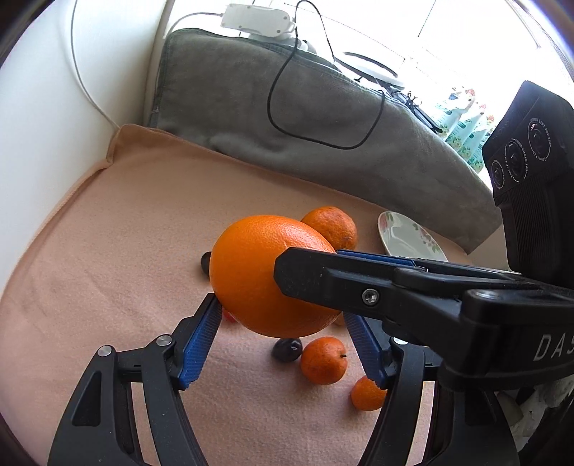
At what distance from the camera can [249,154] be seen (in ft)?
1.03

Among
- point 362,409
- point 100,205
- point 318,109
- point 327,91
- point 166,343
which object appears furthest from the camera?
point 318,109

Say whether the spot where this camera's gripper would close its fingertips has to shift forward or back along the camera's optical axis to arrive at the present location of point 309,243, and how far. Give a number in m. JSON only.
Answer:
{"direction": "back", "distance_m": 0.030}

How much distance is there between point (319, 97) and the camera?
0.25 m

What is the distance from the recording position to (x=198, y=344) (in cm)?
7.9

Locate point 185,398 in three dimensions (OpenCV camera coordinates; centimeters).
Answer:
(-6.8, 11.3, 11.3)

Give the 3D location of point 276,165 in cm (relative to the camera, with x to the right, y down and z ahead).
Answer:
(-1.0, -10.9, 31.9)

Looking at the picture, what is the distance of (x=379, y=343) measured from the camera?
71 millimetres

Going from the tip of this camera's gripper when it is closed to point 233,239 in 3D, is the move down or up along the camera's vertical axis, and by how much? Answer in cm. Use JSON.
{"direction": "up", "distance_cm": 3.4}

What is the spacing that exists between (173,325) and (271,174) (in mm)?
261

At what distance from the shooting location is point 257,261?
9.1cm

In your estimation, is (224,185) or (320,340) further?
(224,185)

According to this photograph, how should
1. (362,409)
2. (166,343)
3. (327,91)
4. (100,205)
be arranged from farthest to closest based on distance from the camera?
1. (327,91)
2. (100,205)
3. (362,409)
4. (166,343)

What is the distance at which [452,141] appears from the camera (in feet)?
1.42

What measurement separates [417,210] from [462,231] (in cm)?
18.3

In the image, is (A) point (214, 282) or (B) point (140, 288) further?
(B) point (140, 288)

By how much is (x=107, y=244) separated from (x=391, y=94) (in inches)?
23.51

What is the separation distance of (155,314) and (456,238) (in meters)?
0.62

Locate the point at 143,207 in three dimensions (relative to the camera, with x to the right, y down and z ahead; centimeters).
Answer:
(-15.8, -3.5, 21.3)

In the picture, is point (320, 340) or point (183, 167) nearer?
point (320, 340)

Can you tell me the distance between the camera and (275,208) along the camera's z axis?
290mm

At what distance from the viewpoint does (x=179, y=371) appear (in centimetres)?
6.0

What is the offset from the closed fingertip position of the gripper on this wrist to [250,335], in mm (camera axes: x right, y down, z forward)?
(-26, 46, 39)

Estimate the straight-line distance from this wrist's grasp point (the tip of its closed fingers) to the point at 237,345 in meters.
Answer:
0.07

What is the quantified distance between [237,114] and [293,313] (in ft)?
0.96

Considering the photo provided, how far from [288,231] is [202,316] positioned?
0.06 metres

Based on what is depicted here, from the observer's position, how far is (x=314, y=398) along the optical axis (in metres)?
0.14
